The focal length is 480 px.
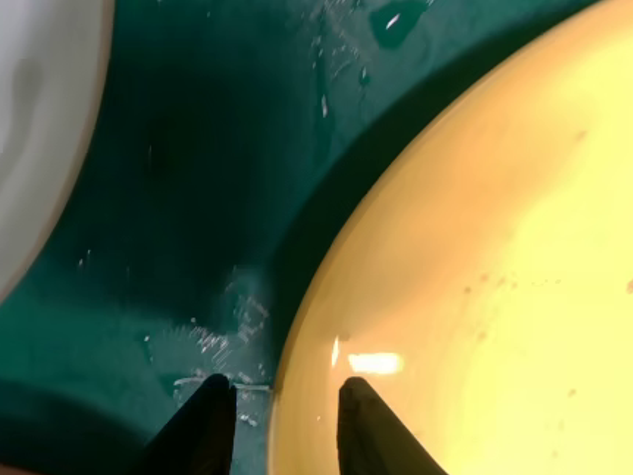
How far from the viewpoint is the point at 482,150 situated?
10.0cm

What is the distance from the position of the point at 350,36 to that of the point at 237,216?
1.68 inches

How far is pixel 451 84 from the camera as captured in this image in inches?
3.85

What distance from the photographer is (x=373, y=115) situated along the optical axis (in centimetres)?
9.8

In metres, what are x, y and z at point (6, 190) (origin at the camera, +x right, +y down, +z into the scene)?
(-0.061, -0.009, 0.090)

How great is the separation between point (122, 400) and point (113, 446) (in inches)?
0.55

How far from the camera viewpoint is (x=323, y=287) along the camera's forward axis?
0.107m

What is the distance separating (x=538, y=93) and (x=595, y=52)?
0.044 ft

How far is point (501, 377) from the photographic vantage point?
0.119m

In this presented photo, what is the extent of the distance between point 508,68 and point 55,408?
4.97 inches

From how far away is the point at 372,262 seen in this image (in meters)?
0.105

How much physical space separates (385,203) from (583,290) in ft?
0.175

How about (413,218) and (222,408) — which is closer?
(222,408)

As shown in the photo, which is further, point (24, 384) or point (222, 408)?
point (24, 384)

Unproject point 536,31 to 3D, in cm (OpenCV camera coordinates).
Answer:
(4.4, -4.1, 9.7)

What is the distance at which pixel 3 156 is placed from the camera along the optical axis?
8.7 centimetres

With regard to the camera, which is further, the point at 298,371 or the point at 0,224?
the point at 298,371

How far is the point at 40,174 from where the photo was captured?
0.090 metres

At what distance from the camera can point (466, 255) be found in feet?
0.352

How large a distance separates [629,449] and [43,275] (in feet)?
0.511

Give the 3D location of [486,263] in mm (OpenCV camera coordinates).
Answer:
(38, 6, 109)
